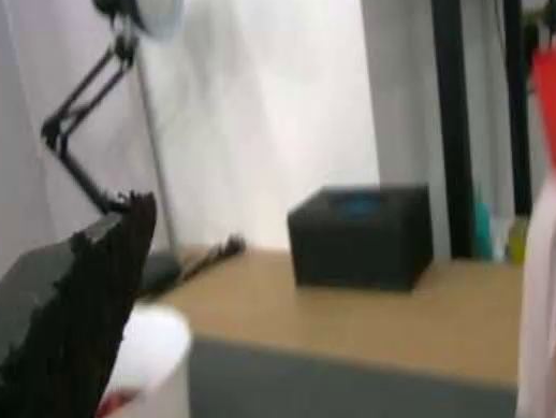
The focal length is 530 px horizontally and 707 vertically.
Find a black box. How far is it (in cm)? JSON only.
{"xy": [354, 236], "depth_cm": 80.1}
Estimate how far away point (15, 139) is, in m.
1.29
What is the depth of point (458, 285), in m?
0.78
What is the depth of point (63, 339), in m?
0.09
